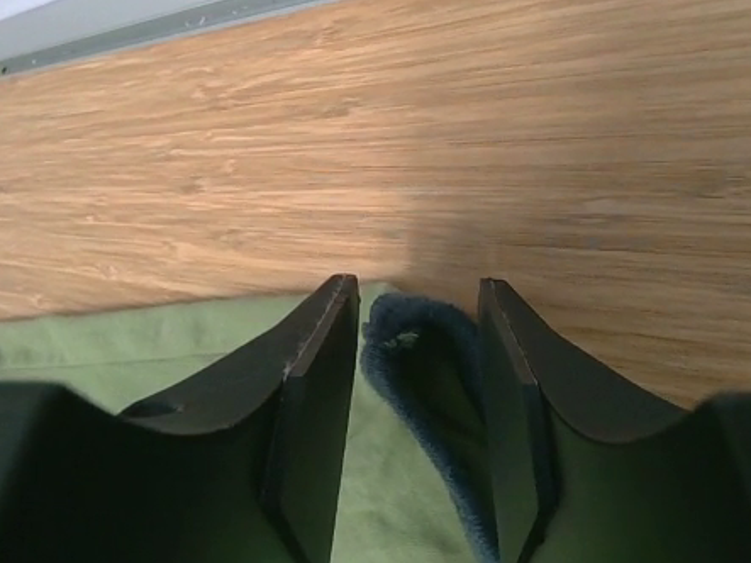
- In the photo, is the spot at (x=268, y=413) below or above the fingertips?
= below
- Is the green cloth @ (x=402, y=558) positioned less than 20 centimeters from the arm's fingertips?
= yes
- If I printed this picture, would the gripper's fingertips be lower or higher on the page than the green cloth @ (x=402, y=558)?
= higher
